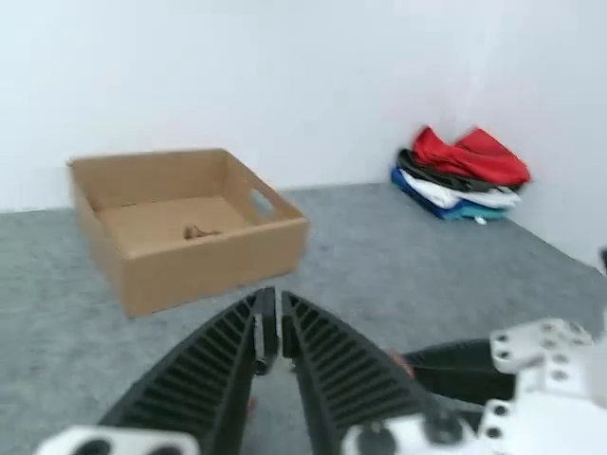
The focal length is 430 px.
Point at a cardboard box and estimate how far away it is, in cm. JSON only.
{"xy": [150, 201], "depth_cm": 53.4}
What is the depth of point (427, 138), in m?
0.748
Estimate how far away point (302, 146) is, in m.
0.641
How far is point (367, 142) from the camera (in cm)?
70.5
